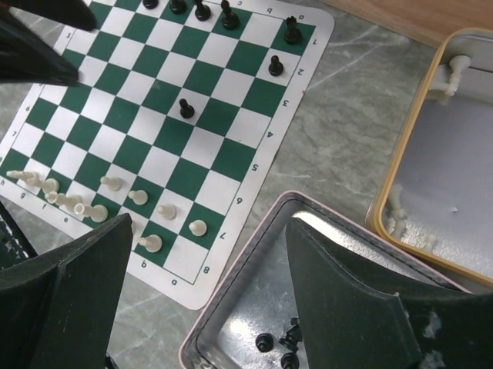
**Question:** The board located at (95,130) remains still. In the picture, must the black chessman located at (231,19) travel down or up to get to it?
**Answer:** Down

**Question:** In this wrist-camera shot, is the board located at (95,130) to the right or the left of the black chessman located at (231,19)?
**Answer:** Left

